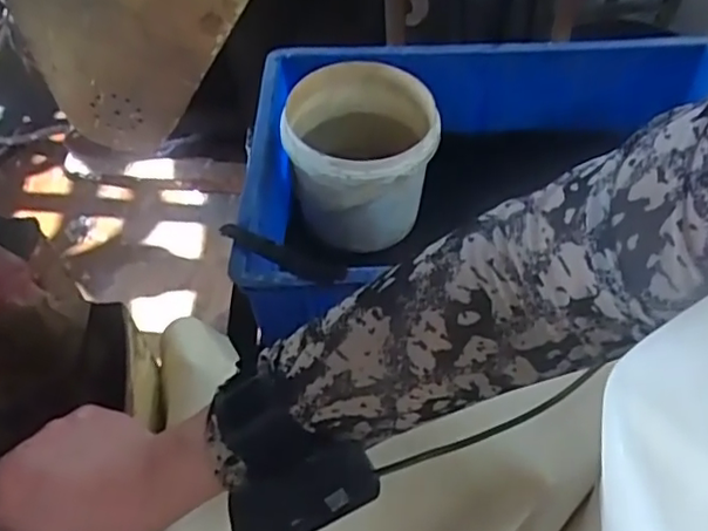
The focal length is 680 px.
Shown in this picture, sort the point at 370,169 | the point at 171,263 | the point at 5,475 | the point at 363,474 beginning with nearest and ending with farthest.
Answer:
the point at 363,474 → the point at 5,475 → the point at 370,169 → the point at 171,263

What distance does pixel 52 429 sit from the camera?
15.71 inches

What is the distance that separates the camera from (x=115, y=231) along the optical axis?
166.3 cm

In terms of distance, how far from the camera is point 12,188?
5.782 ft

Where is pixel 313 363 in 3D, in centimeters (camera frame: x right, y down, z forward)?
(-2.0, 4.9, 34.4)

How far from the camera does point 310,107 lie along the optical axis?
754 millimetres

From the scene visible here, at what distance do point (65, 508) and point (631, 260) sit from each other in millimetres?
304

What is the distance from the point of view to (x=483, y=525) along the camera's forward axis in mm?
402

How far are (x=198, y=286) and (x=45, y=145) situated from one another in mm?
656

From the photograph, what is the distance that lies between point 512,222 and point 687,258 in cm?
8.0

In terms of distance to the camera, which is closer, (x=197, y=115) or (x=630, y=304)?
(x=630, y=304)

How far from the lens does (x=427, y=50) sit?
2.589 ft

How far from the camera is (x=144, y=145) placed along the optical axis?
161.7 cm

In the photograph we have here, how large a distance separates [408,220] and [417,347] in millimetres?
447

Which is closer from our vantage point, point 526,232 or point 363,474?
point 526,232

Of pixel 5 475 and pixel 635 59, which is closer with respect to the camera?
pixel 5 475

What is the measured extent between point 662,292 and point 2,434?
53.0 centimetres

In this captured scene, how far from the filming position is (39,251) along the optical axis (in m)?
0.789

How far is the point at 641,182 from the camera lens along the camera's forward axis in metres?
0.257

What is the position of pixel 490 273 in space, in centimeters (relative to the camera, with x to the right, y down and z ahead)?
(6.2, 0.4, 30.8)

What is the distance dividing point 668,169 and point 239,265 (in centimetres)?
42.2

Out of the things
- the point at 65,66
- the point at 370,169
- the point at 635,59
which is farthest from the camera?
the point at 65,66

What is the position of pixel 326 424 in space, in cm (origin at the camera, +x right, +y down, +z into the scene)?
(-1.4, 8.0, 34.6)
